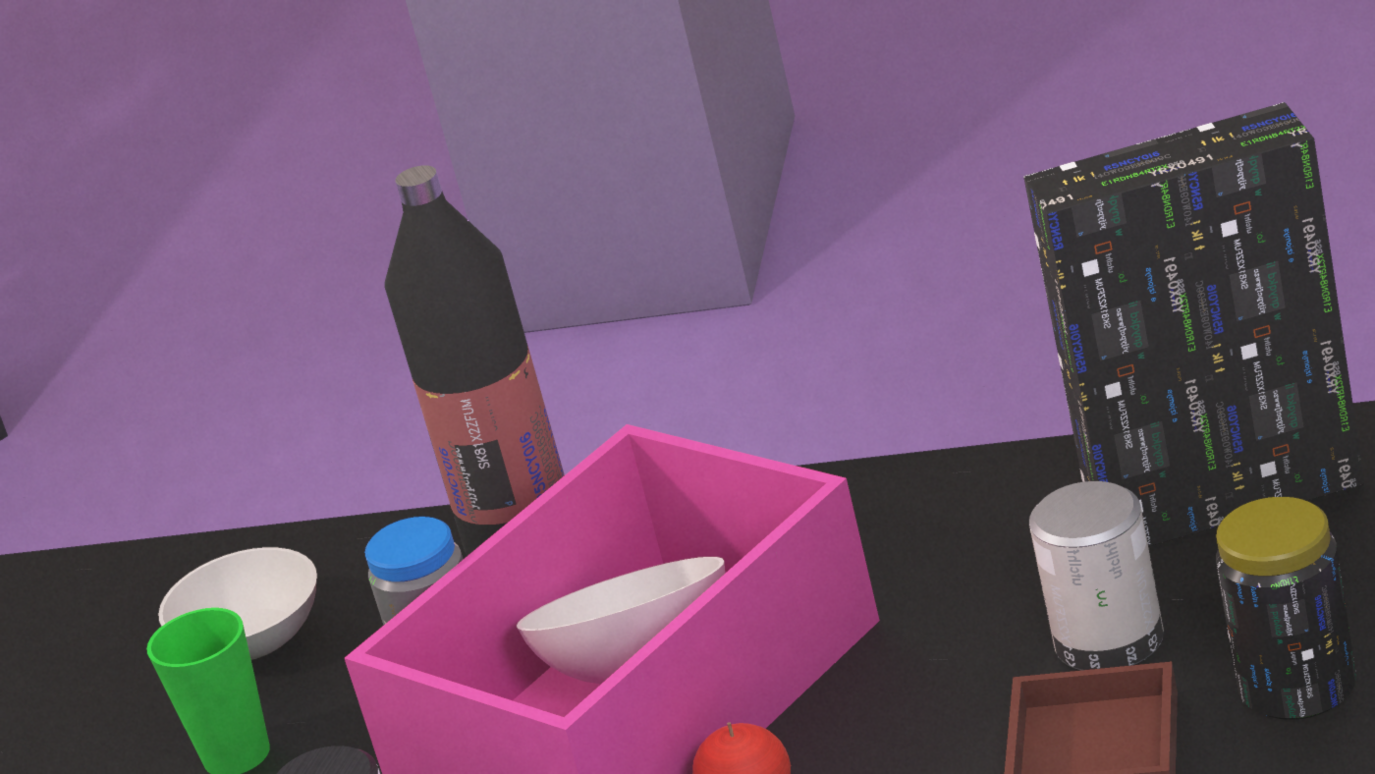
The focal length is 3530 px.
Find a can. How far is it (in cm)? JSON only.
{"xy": [1096, 576], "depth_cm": 230.6}
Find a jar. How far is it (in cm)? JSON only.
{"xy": [1285, 608], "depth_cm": 221.3}
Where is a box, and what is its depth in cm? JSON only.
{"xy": [1199, 319], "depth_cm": 238.5}
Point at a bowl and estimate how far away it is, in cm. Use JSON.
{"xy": [252, 592], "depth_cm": 264.8}
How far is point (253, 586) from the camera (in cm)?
264.9
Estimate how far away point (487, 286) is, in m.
2.519
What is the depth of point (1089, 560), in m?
2.300
